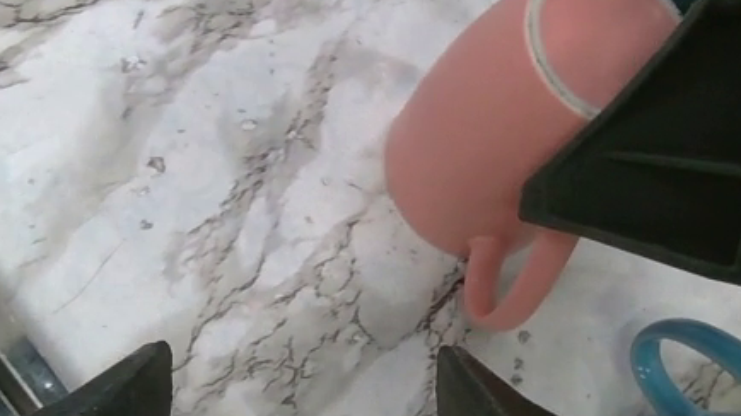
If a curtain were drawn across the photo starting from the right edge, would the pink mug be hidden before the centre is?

yes

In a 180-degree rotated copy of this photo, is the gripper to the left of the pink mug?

no

